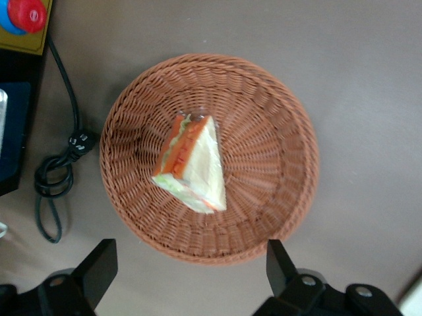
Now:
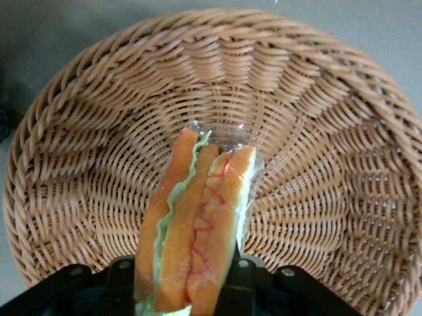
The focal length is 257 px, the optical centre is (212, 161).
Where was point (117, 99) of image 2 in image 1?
[141, 110]
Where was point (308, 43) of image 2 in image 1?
[212, 61]
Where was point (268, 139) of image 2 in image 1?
[219, 110]
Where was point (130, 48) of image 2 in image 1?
[140, 85]
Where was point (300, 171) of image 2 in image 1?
[241, 122]
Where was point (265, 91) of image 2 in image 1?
[211, 86]
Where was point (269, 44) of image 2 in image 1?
[197, 66]
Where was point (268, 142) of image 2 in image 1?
[220, 111]
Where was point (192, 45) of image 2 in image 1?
[165, 76]
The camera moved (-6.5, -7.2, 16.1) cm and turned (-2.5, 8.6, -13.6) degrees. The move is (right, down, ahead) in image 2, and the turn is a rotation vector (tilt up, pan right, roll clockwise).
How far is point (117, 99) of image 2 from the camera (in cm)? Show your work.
In image 1: (141, 110)
Lens distortion: small
Without the rotation = (141, 110) rotated by (2.5, -8.6, 13.6) degrees = (113, 74)
Disparity in y = 74 - 99 = -25 px
Pixels from centre = 74 - 161 = -87 px
Depth = (focal length * move down - pixels from centre * move ahead) / disparity = (257 * (-7.2) - (-87) * 16.1) / (-25) = (-1850.4 - (-1400.7)) / (-25) = -449.7 / (-25) = 18.0 cm
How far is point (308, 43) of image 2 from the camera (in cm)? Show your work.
In image 1: (212, 61)
Lens distortion: small
Without the rotation = (212, 61) rotated by (2.5, -8.6, 13.6) degrees = (199, 46)
Disparity in x = 199 - 308 = -109 px
Pixels from centre = 199 - 212 = -13 px
Depth = (focal length * move right - pixels from centre * move ahead) / disparity = (257 * (-6.5) - (-13) * 16.1) / (-109) = (-1670.5 - (-209.3)) / (-109) = -1461.2 / (-109) = 13.4 cm
